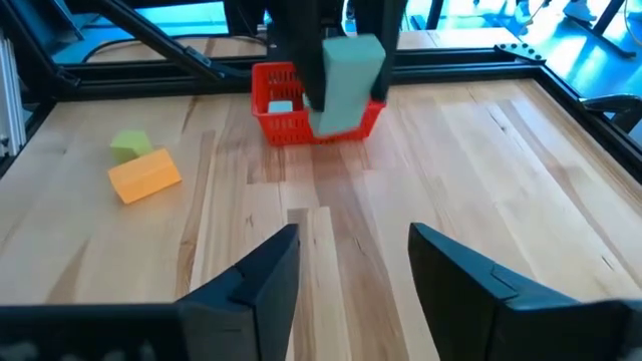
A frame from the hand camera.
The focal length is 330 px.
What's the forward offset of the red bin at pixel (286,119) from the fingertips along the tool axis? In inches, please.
About 10.9 in.

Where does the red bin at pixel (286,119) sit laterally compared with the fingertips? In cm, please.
5.8 cm left.

